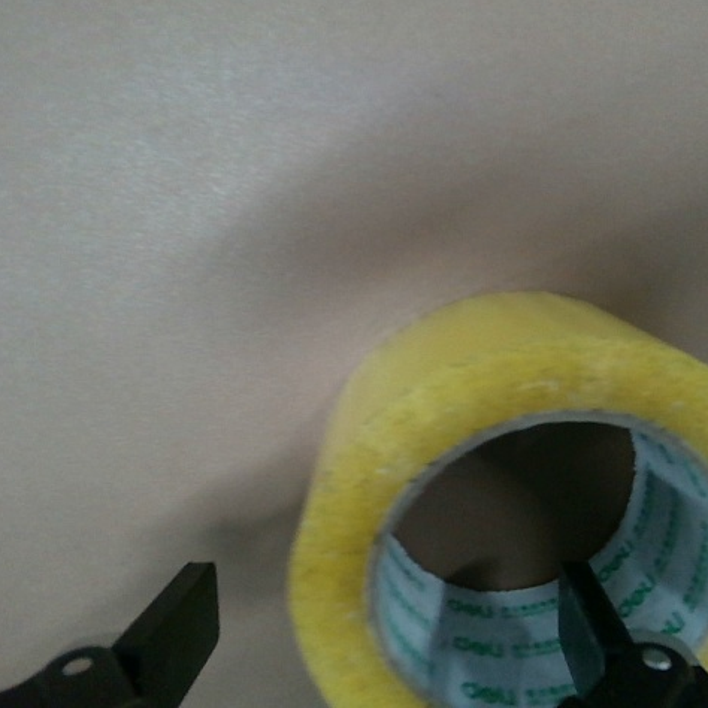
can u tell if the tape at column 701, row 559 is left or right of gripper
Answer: right
